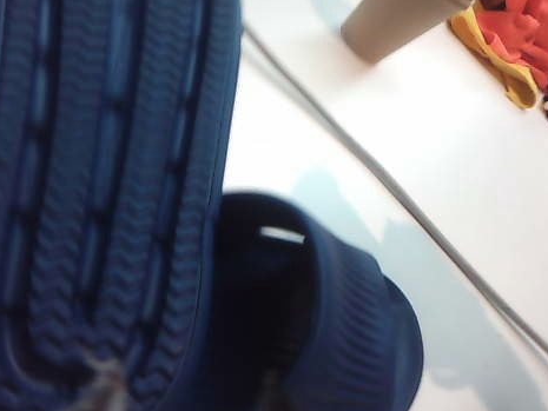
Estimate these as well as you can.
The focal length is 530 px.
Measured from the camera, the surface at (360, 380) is nine inches away.
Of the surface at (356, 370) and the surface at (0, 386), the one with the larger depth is the surface at (356, 370).
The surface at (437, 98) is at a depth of twenty-two inches.
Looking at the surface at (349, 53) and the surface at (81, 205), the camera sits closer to the surface at (81, 205).
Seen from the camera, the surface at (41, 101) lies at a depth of seven inches.
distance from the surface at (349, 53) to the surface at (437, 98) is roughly five inches
